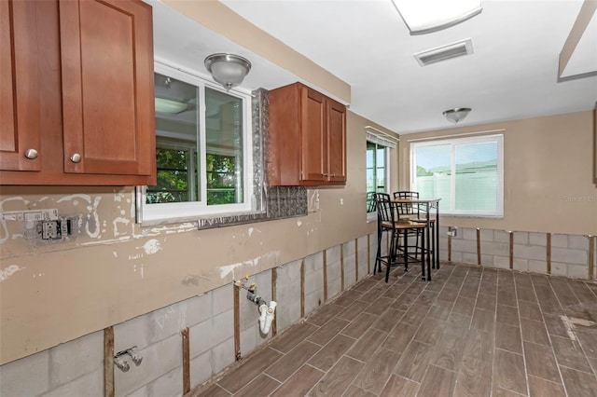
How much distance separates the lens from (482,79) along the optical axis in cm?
249

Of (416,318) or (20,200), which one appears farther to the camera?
(416,318)

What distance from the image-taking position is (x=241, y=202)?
2.20 meters

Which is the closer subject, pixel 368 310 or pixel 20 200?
pixel 20 200

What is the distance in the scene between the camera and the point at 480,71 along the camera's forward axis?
7.57 ft

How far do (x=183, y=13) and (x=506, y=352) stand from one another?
3.00 m

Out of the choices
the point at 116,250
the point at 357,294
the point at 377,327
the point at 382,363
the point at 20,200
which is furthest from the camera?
the point at 357,294

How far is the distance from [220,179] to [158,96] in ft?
2.21

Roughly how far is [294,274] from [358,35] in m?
1.96

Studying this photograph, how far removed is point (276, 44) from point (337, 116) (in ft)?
2.86

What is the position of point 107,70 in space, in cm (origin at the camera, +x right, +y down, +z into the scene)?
(-73, -49, 105)

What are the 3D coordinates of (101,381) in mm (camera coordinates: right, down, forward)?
(-960, 892, 1341)

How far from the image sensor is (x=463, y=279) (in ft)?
12.0

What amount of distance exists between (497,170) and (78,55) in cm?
491

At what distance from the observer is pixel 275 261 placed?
91.0 inches

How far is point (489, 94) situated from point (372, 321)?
2.62 m

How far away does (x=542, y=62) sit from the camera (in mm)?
2168

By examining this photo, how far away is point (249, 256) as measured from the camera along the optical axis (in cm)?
208

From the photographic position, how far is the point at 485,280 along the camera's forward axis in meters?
3.59

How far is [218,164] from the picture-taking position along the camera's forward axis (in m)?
2.05

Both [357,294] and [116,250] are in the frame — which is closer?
[116,250]

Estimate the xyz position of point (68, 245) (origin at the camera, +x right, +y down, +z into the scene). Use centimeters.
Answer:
(-101, 21, 121)

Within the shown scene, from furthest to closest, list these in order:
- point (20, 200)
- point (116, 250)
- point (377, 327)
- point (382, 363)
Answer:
point (377, 327) > point (382, 363) > point (116, 250) > point (20, 200)
